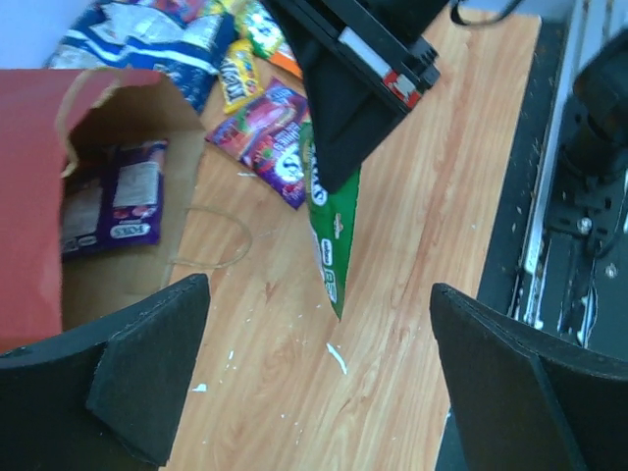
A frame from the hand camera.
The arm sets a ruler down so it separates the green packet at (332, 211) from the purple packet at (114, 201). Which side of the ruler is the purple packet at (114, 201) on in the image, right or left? left
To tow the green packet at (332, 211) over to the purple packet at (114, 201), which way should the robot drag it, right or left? left
